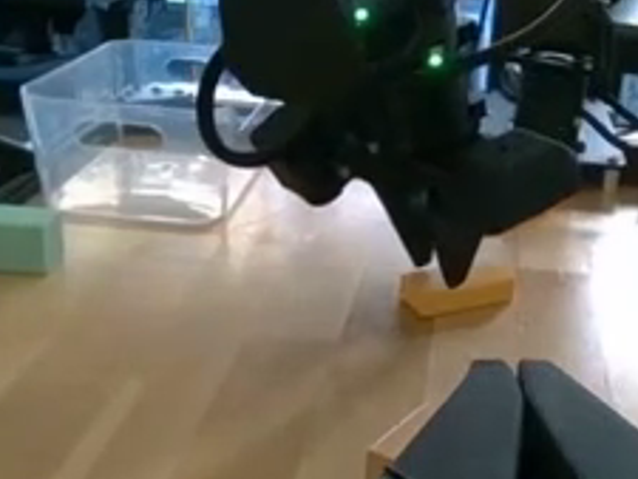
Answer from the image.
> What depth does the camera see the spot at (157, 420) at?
approximately 41.9 cm
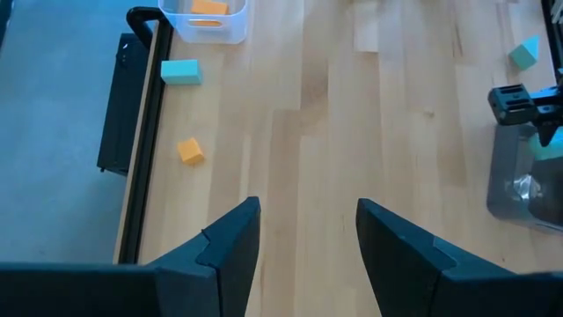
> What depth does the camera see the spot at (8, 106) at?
approximately 142.0 cm
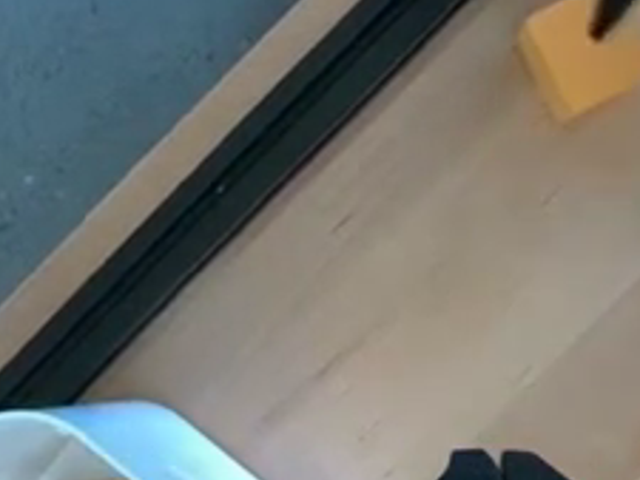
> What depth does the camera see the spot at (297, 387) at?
approximately 29.9 cm
